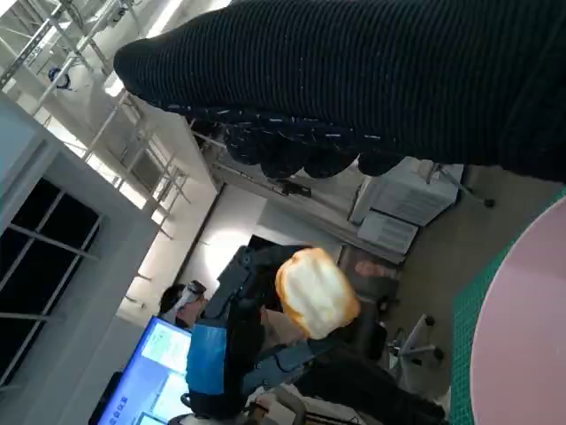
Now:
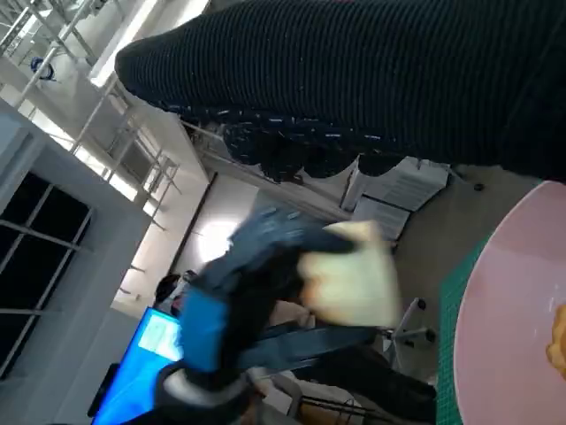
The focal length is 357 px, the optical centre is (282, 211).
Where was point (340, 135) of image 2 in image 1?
on the gripper
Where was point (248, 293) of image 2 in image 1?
moved
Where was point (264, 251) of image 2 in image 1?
moved
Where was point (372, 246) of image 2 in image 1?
moved
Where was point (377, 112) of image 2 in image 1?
on the gripper
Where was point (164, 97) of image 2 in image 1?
on the gripper
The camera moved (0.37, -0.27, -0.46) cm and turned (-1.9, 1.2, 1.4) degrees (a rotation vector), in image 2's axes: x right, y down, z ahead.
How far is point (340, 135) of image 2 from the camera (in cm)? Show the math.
In image 1: it moves with the camera, so can't triangulate
Estimated depth ~ 7.8 cm
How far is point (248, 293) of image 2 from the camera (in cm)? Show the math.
In image 1: it moved, so can't triangulate
Estimated depth ~ 18.1 cm
